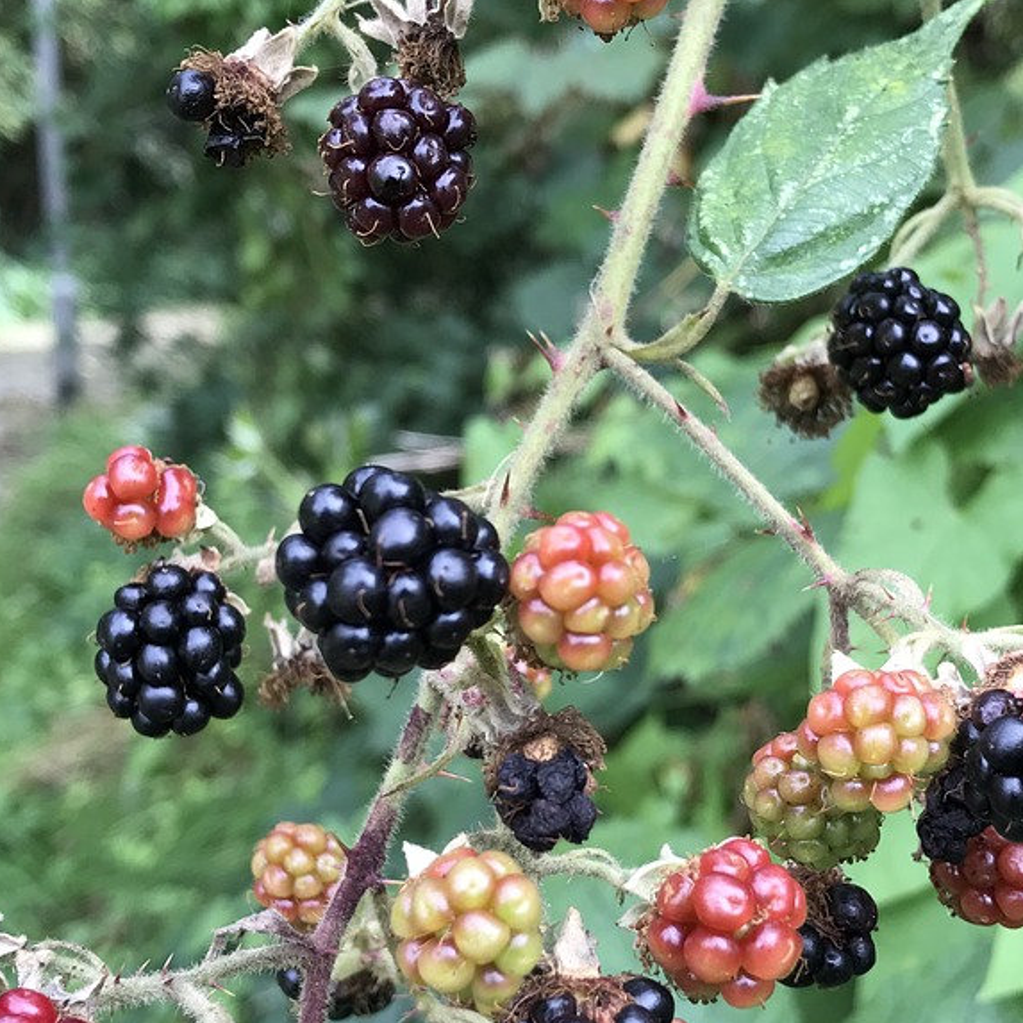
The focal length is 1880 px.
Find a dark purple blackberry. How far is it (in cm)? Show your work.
Position in the image: (390, 572)
Edges: (279, 554), (504, 591)
Size in the image = √((504 − 279)² + (591 − 554)²) = 228 px
True size ≈ 1.8 cm
Distance = focal length × true size ÷ size in the image = 1880 × 1.8 ÷ 228 = 14.8 cm
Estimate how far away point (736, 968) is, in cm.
17.0
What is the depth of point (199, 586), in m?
0.189
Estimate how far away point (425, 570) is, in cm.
15.0
